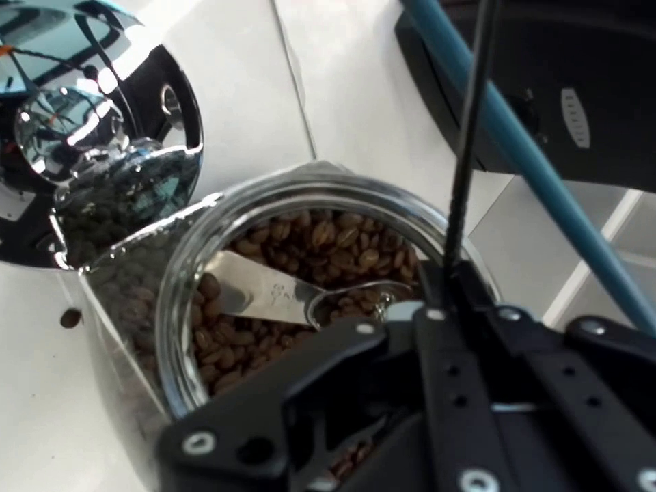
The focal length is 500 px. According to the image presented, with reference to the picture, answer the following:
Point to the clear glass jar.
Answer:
(174,321)

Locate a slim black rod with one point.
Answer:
[471, 130]

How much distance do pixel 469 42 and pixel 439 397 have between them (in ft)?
0.873

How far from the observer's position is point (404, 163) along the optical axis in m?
0.373

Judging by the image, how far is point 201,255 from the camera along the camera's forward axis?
170mm

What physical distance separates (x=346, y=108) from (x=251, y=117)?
6.8 cm

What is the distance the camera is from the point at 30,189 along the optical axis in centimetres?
22.9

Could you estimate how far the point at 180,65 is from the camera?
0.256 m

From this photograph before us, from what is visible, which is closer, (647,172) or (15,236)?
(15,236)

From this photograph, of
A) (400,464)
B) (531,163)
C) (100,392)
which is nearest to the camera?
(400,464)

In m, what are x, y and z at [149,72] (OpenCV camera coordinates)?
(-0.087, -0.085, 0.249)

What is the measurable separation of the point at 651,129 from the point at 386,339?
0.220m

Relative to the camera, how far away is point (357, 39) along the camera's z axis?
32.4 centimetres

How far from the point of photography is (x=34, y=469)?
273 millimetres

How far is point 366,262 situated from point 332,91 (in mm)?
145

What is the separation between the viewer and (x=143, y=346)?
0.173 m

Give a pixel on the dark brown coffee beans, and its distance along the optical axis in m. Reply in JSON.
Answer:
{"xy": [346, 242], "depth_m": 0.218}

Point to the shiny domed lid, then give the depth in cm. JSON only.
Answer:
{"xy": [46, 130], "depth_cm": 22.9}

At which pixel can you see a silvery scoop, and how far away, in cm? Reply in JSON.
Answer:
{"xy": [264, 290], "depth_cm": 20.0}

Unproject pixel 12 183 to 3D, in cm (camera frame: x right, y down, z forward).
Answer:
(-13.8, -2.7, 22.6)

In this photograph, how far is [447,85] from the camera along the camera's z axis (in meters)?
0.335

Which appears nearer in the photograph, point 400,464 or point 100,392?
point 400,464
